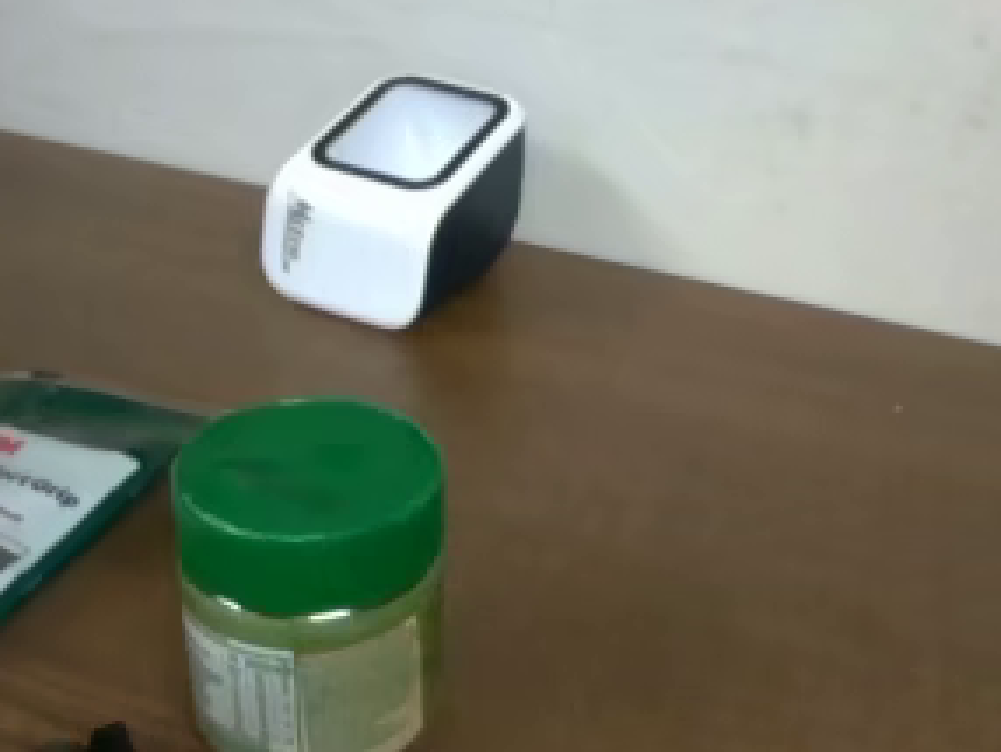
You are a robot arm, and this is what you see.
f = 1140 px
For a two-finger grasp, how wide is the smooth green lid? Reply in plain English.

Roughly 0.062 meters.

